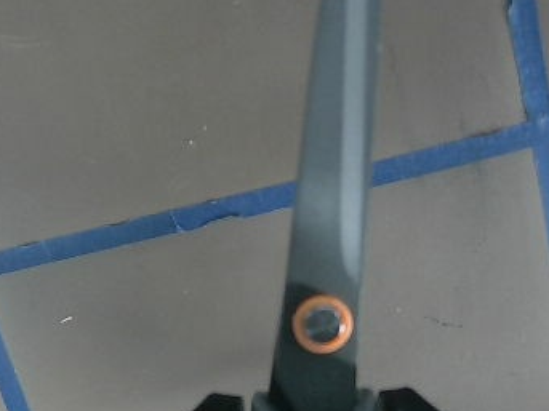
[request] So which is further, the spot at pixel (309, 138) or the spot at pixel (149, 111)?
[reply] the spot at pixel (149, 111)
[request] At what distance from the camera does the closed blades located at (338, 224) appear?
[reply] 5.6 inches
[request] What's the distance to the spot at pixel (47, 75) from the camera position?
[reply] 11.3 inches
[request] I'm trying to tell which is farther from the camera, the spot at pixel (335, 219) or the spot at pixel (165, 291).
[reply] the spot at pixel (165, 291)
